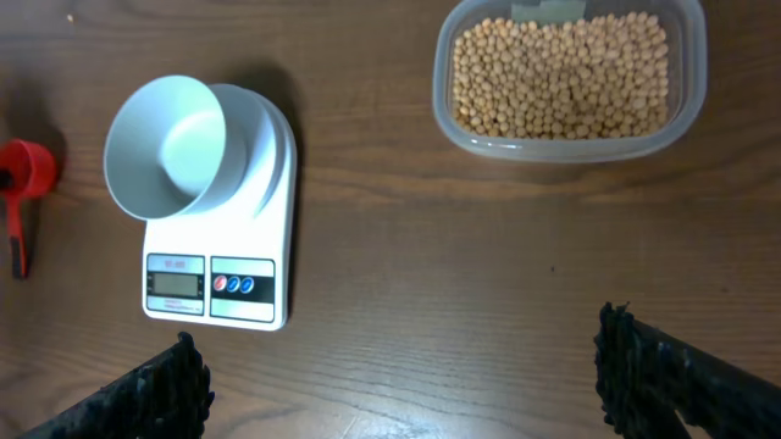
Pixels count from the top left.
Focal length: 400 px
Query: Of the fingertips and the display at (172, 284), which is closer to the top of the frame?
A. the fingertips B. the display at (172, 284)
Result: B.
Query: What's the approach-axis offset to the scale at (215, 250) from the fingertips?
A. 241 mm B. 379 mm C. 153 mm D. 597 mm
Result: A.
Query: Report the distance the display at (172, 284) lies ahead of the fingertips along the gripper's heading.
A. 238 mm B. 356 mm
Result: A.
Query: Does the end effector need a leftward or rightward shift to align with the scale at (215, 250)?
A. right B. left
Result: B.
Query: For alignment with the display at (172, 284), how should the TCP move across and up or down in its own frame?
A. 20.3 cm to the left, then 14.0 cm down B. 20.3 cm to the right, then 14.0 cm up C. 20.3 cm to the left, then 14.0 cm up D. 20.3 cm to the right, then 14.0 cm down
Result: A.
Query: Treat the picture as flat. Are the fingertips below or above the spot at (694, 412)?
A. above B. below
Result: A.
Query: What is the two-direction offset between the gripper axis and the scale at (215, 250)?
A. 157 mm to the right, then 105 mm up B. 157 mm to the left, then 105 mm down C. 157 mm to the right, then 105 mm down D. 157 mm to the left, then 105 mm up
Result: B.
